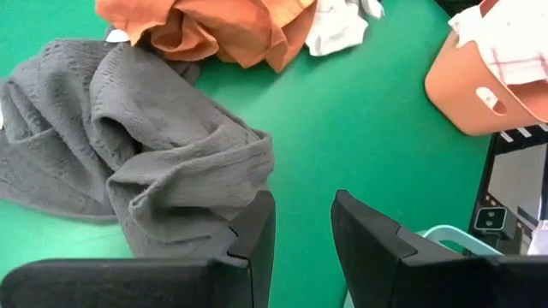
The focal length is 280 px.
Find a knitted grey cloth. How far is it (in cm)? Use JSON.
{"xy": [124, 150], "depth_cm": 26.0}
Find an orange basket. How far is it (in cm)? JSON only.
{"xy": [459, 75], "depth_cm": 45.4}
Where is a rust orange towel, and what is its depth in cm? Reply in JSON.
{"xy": [252, 31], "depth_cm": 31.0}
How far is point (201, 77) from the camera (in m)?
0.367
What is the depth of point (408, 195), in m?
0.439
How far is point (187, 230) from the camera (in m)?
0.266
